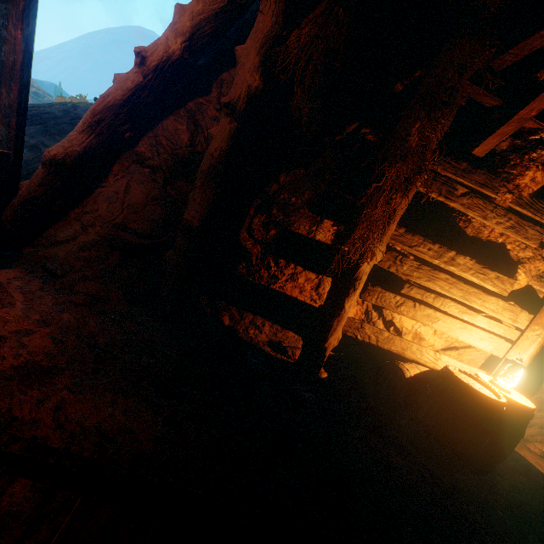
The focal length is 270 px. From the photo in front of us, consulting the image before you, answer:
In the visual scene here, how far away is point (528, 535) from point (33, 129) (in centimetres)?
923

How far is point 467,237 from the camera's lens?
11.7ft

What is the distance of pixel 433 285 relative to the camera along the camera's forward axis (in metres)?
3.59

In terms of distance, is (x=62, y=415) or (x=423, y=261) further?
(x=423, y=261)

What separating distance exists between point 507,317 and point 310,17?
4289mm

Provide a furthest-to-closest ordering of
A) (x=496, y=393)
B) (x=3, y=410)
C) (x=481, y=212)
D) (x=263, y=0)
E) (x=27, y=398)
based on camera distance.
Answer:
1. (x=481, y=212)
2. (x=496, y=393)
3. (x=263, y=0)
4. (x=27, y=398)
5. (x=3, y=410)

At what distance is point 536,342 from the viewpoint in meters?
3.52

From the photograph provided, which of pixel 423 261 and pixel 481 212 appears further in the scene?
pixel 423 261

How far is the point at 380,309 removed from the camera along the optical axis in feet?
13.8

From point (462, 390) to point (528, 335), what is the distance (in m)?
1.66

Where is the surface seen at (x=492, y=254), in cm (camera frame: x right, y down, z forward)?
(300, -24, 370)

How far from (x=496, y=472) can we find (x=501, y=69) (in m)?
4.82

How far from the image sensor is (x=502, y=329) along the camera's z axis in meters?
3.78

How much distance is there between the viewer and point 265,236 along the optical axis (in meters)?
3.75

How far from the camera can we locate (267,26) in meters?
2.68

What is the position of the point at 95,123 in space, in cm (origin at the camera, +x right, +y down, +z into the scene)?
(-190, -160, 293)

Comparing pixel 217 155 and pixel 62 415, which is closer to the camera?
pixel 62 415

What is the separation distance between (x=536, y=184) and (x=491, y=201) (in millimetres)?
501

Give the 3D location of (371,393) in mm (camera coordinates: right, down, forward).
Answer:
(1502, 1834, 4090)

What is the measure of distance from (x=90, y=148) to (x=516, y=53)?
4.35 meters

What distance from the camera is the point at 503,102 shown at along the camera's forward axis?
9.34ft

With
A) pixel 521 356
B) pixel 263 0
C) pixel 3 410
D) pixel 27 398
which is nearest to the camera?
pixel 3 410

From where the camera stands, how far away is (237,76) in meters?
2.82
